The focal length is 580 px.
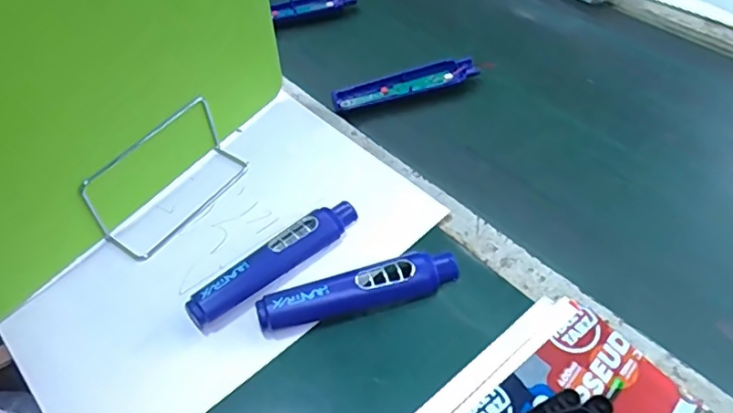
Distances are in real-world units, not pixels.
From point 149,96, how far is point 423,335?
1.005 feet

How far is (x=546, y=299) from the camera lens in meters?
0.48

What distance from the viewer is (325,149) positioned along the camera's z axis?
0.58 m

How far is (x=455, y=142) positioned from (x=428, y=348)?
25.0 cm

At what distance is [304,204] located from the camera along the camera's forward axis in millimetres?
565

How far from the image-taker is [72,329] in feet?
1.57

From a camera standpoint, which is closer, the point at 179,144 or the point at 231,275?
the point at 231,275

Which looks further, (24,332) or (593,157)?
(593,157)

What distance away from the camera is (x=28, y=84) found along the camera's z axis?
1.067 feet

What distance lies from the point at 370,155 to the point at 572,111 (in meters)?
0.23

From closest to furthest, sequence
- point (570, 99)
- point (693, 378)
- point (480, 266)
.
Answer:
1. point (693, 378)
2. point (480, 266)
3. point (570, 99)

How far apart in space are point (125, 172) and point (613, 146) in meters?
0.49

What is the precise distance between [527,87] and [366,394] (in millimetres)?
405

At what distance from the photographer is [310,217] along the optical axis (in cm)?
53.1

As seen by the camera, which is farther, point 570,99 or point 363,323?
point 570,99

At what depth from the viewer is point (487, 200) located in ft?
1.87

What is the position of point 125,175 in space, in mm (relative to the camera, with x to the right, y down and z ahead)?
(-223, -29, 524)

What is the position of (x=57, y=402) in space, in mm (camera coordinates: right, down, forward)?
(-238, 151, 437)

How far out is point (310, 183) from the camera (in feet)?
1.88

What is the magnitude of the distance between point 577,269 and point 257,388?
296 millimetres

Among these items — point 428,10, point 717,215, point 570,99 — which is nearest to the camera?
point 717,215

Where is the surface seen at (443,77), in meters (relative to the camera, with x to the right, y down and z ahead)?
(0.089, -0.150, 0.672)

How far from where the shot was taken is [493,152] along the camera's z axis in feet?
2.03
